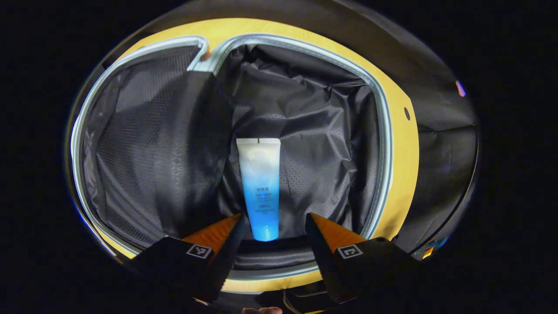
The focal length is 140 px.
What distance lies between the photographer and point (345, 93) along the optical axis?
181mm

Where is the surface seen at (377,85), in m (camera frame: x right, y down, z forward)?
(0.145, -0.123, 0.136)

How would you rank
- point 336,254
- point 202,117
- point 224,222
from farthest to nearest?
point 224,222
point 202,117
point 336,254

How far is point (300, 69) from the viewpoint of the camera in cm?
15.0

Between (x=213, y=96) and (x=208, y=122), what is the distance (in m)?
0.028

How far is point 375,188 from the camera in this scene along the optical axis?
15.0 centimetres

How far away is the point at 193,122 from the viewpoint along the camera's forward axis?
87 mm

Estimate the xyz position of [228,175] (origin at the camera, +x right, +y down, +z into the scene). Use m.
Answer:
(-0.054, 0.019, 0.147)

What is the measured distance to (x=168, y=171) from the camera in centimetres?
7.7

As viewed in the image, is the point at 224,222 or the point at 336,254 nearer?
the point at 336,254

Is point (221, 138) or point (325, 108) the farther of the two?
point (325, 108)

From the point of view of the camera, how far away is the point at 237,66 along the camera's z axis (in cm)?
13.0

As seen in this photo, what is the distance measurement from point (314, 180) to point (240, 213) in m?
0.102

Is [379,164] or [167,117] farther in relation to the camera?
[379,164]

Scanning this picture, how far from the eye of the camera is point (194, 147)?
94 millimetres

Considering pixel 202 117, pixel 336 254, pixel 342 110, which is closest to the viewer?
pixel 336 254

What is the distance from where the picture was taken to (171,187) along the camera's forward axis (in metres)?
0.080

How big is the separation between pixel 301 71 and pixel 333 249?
223mm

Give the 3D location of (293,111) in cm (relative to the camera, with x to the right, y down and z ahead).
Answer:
(2.0, -6.9, 16.6)

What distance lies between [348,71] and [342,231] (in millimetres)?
217

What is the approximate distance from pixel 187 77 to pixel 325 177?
0.656 feet

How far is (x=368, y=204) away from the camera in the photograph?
0.503 ft

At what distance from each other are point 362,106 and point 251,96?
0.159m
